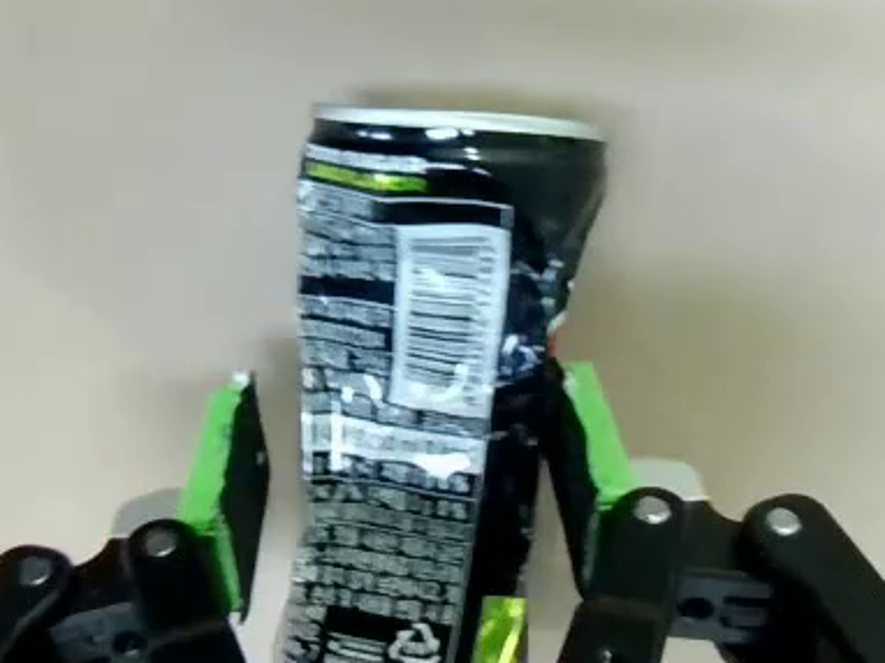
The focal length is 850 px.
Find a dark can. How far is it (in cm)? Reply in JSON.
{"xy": [445, 221], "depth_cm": 12.3}
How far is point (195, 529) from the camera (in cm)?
10.7
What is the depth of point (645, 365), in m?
0.164
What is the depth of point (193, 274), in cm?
18.0
